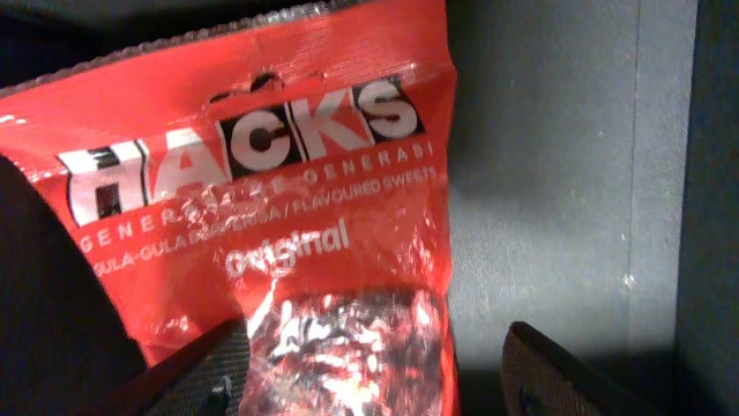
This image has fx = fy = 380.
Q1. Who is nearer to the camera, pixel (233, 255) or pixel (458, 341)? Use a full sentence.
A1. Checking pixel (233, 255) against pixel (458, 341), the one with less depth is pixel (233, 255).

Q2. Find the distance between pixel (490, 320) and the camera. Tell me briefly.
A2. Pixel (490, 320) is at a depth of 14.8 cm.

Q3. How far apart, point to point, are pixel (490, 320) and pixel (458, 341)? Tell me briefly.
A3. The distance of pixel (490, 320) from pixel (458, 341) is about 1.5 cm.

Q4. Depth of pixel (487, 127) from the viewer? Tell me briefly.
A4. The depth of pixel (487, 127) is 13.0 cm.

Q5. how far away is pixel (687, 182) from the camera in this shot
Tell me briefly.
A5. The picture puts pixel (687, 182) at a depth of 13.3 cm.

Q6. How much distance separates the camera from pixel (449, 175)? Tell me briefly.
A6. Pixel (449, 175) lies at roughly 13.4 cm from the camera.

